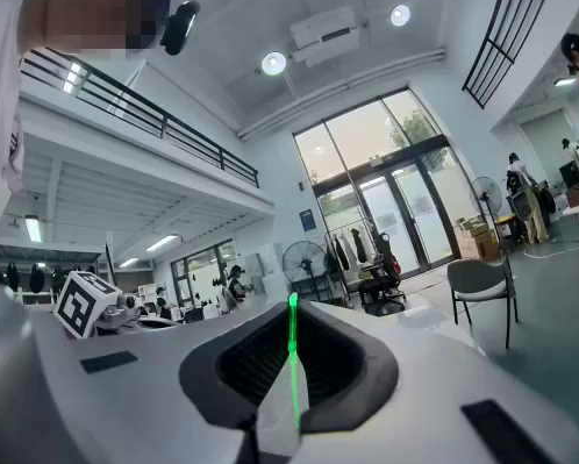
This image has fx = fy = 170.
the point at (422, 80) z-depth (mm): 2946
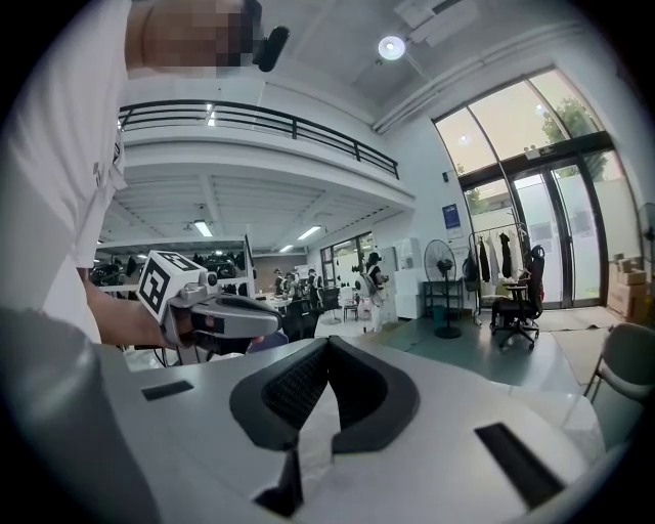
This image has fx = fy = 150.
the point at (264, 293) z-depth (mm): 4558
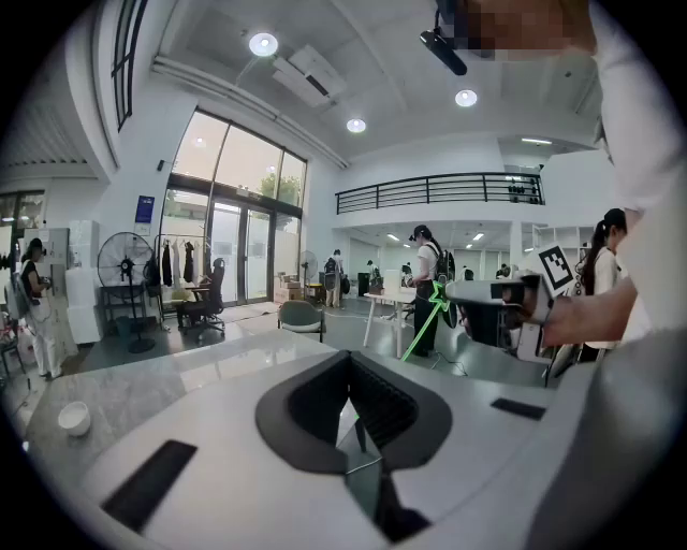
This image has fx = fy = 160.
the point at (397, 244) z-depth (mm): 6639
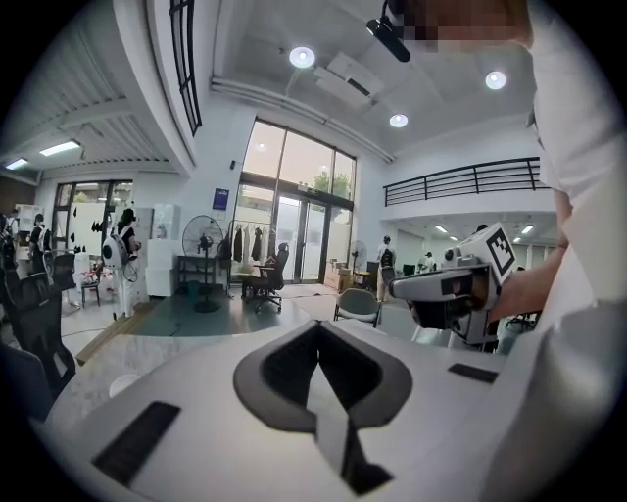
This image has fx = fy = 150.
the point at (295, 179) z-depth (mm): 3975
